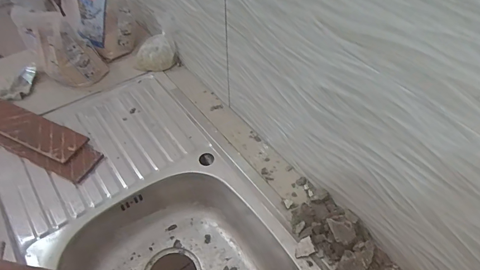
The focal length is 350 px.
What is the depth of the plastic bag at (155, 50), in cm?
93.8
